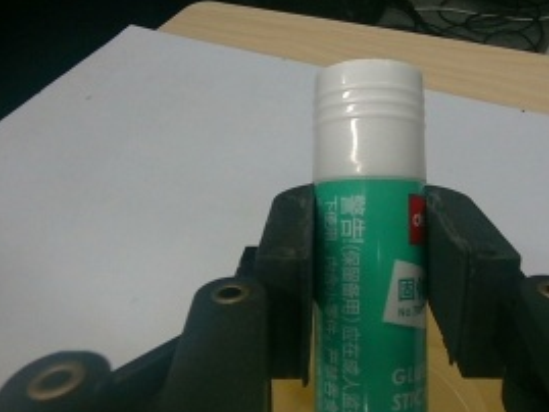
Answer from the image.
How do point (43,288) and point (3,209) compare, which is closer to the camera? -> Point (43,288)
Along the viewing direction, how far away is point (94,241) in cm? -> Approx. 30.0cm
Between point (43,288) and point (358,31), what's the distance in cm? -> Approx. 33.5cm
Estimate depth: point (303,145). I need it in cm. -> Approx. 30.8cm
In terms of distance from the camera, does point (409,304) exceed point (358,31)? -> No
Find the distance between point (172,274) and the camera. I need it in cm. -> Approx. 26.8cm
